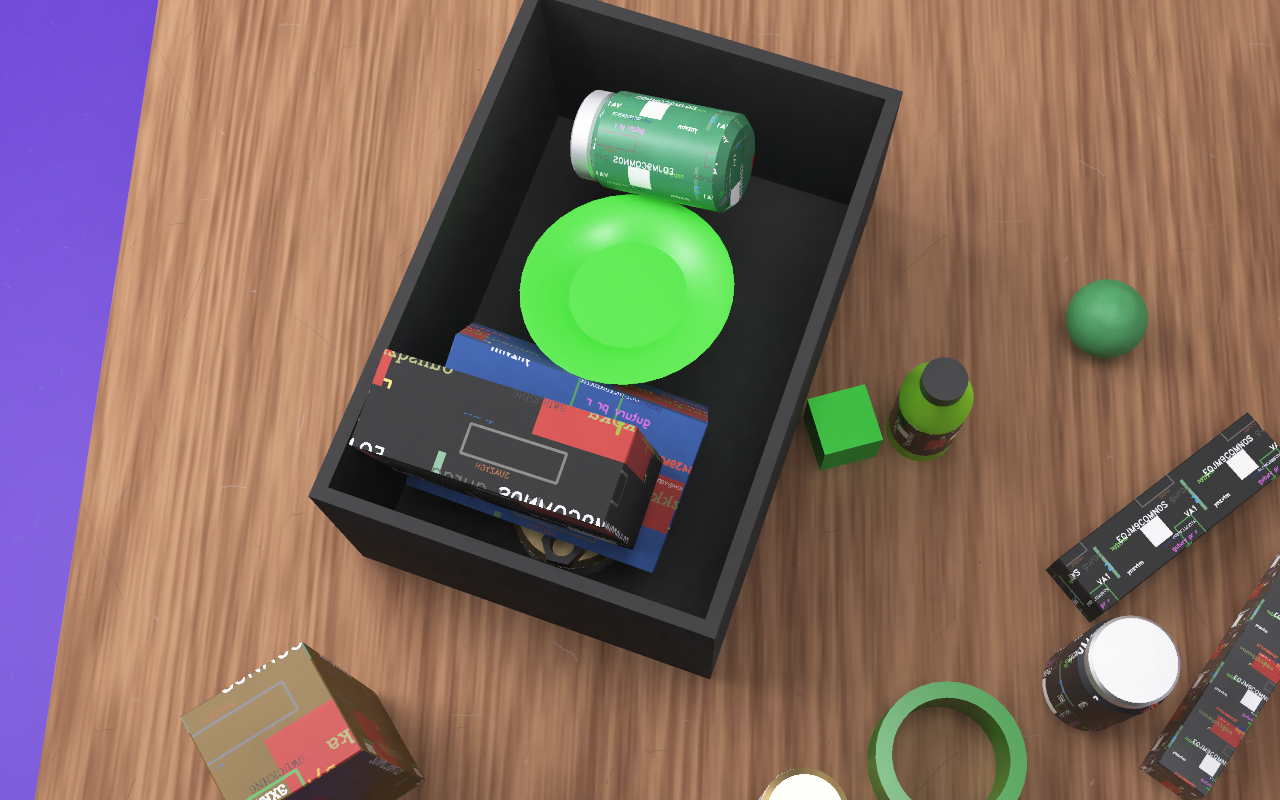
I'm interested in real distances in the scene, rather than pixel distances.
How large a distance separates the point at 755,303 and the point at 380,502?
31.1 centimetres

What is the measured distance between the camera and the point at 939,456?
111.4 centimetres

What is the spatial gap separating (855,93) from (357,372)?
1.356ft

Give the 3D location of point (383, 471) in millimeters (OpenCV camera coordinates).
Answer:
(-173, 48, 1050)

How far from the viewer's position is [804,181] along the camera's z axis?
1.163m

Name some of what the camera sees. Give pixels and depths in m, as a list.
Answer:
- box [509,448]: 0.898 m
- plate [626,289]: 1.024 m

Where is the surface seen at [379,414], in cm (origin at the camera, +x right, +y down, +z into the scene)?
(-15.3, 0.9, 91.6)

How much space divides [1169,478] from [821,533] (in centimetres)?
24.0

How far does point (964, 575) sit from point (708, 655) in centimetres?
22.0

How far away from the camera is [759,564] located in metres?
1.094

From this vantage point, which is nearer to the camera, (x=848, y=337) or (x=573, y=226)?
(x=573, y=226)

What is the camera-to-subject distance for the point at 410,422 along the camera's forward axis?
0.912 meters

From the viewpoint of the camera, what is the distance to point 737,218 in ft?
3.849

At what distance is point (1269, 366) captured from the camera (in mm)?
1129

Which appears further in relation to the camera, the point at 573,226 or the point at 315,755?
the point at 573,226

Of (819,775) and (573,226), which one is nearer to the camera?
(819,775)

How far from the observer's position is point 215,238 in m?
1.183

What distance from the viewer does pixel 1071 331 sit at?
43.66 inches
